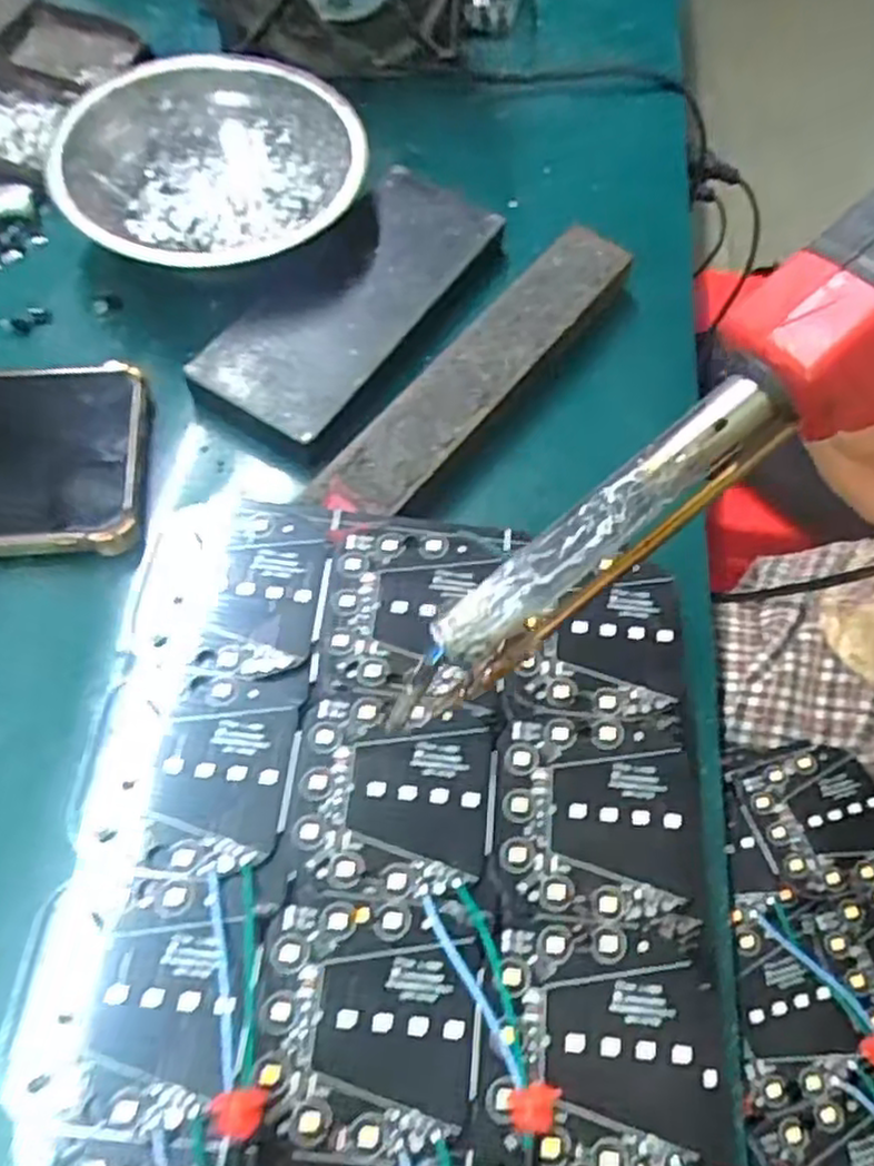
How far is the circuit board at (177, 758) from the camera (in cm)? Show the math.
Edge pixels: (91, 768), (289, 768)
Real size ≈ 5.3 cm
Apparent size = 289 − 91 = 198 px
Focal length ≈ 800 px
Depth = focal length × real size ÷ apparent size = 800 × 5.3 ÷ 198 = 21.4 cm
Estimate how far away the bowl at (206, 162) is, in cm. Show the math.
Edge pixels: (45, 167), (368, 164)
Real size ≈ 13.9 cm
Apparent size = √((368 − 45)² + (167 − 164)²) = 323 px
Depth = focal length × real size ÷ apparent size = 800 × 13.9 ÷ 323 = 34.4 cm
